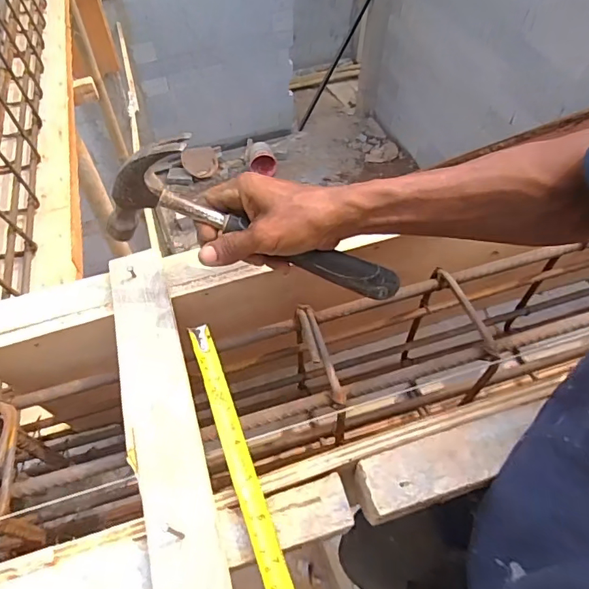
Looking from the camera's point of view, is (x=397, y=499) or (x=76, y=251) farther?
(x=76, y=251)

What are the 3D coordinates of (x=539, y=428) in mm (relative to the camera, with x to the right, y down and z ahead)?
(162, 87, 359)

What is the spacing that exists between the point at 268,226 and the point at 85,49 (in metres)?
2.211

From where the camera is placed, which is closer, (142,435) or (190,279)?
(142,435)

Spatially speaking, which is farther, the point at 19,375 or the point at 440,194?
the point at 19,375

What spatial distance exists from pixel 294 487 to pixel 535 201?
271mm

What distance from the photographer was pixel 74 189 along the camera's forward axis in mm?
920

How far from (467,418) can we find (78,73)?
2254 millimetres

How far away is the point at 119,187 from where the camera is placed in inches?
13.43

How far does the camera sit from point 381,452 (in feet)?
1.247

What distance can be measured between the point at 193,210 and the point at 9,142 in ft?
2.818

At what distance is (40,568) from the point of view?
1.083 feet

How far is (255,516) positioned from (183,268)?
21.8cm

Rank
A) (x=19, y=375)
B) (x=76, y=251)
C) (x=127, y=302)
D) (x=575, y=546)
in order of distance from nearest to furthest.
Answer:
(x=575, y=546) < (x=127, y=302) < (x=19, y=375) < (x=76, y=251)

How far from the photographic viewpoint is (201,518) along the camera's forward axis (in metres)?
0.342

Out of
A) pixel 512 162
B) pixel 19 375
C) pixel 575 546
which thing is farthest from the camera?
pixel 19 375

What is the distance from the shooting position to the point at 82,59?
1.950 m

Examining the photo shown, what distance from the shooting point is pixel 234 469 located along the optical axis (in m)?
0.355

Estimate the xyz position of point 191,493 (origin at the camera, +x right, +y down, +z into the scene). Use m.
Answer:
(-0.077, 0.139, 0.350)

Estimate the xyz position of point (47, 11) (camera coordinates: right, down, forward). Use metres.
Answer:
(-0.758, -0.868, 1.231)

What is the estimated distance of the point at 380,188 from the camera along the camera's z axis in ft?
1.162

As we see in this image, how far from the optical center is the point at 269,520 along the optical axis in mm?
346

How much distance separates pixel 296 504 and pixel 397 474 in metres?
0.077
